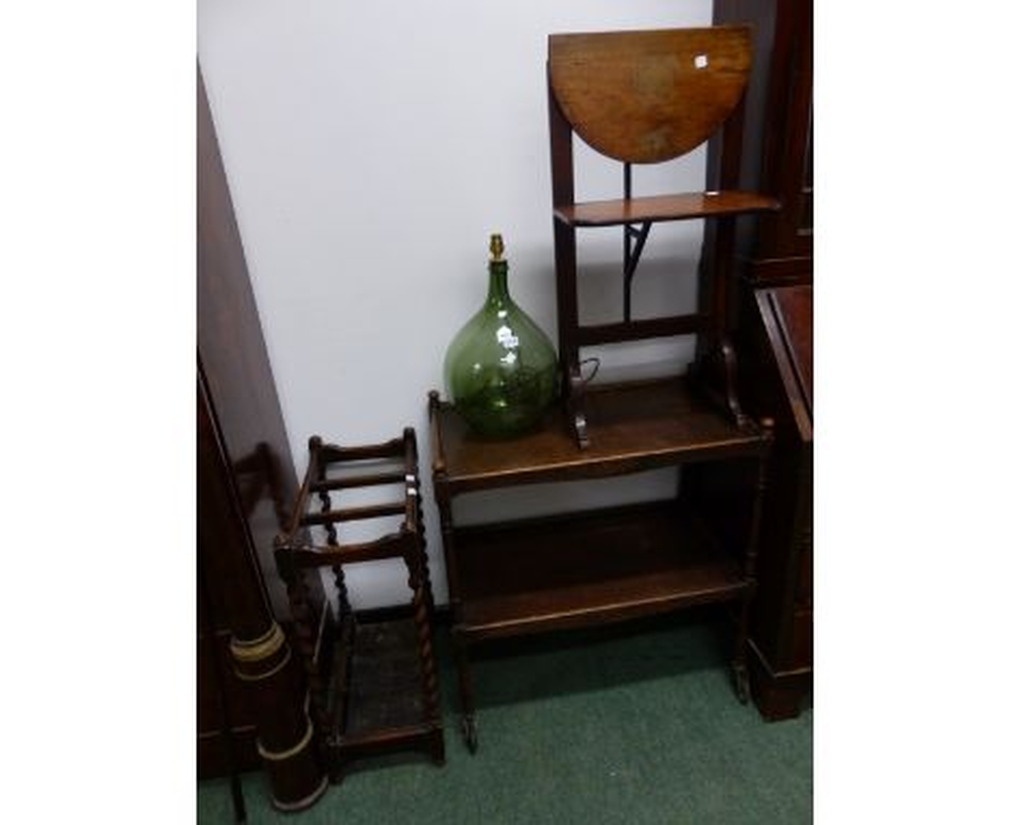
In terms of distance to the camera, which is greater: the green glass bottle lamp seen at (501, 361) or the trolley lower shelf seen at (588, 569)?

trolley lower shelf

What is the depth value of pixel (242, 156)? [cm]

181.2

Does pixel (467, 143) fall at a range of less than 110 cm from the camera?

No.

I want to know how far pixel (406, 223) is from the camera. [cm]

192.2

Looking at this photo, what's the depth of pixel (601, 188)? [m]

1.969

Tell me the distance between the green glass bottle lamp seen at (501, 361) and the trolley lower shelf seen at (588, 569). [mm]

605

